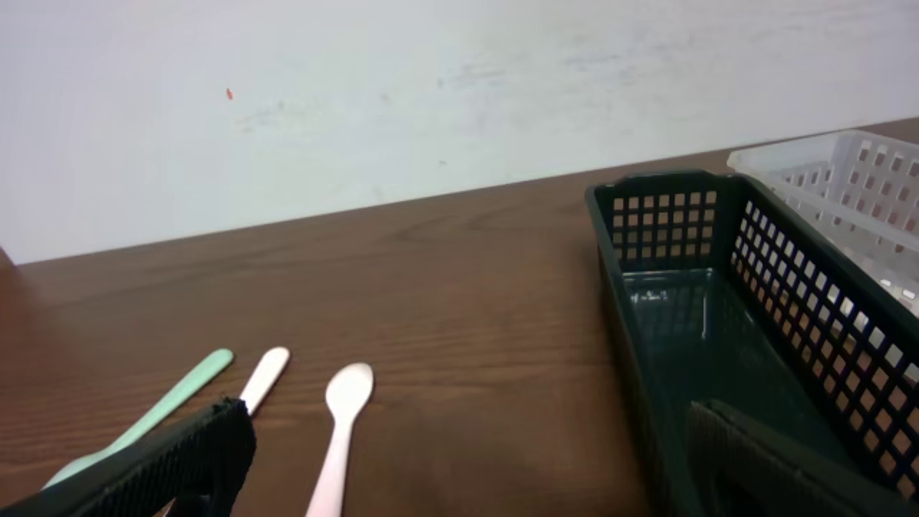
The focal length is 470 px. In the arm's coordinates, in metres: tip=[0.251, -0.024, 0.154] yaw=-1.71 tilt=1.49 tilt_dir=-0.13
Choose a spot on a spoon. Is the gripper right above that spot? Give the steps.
Spoon: at (341, 430)
Going straight down, the gripper lands: below the image
Offset right in the image ≈ -0.100 m
Offset up in the image ≈ 0.140 m
Image right, in the arm's axes = (cos(yaw), sin(yaw)) = (cos(-1.71), sin(-1.71)) = (-0.139, -0.990)
Image up, in the arm's axes = (-sin(yaw), cos(yaw)) = (0.990, -0.139)
Move = offset right × image right + offset up × image up = -0.100 × (-0.139, -0.990) + 0.140 × (0.990, -0.139) = (0.152, 0.080) m
Target = tip + move = (0.251, -0.024) + (0.152, 0.080) = (0.403, 0.056) m
Distance to move = √(0.152² + 0.080²) = 0.172 m
Lined up (within 0.02 m)? 0.172 ≥ 0.02, so no
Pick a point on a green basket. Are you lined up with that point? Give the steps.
Green basket: at (720, 331)
Going straight down, the gripper lands: below the image
Offset right in the image ≈ 0.168 m
Offset up in the image ≈ 0.197 m
Image right, in the arm's axes = (cos(yaw), sin(yaw)) = (cos(-1.71), sin(-1.71)) = (-0.139, -0.990)
Image up, in the arm's axes = (-sin(yaw), cos(yaw)) = (0.990, -0.139)
Move = offset right × image right + offset up × image up = 0.168 × (-0.139, -0.990) + 0.197 × (0.990, -0.139) = (0.172, -0.194) m
Target = tip + move = (0.251, -0.024) + (0.172, -0.194) = (0.423, -0.218) m
Distance to move = √(0.172² + (-0.194)²) = 0.259 m
Lined up (within 0.02 m)? 0.259 ≥ 0.02, so no
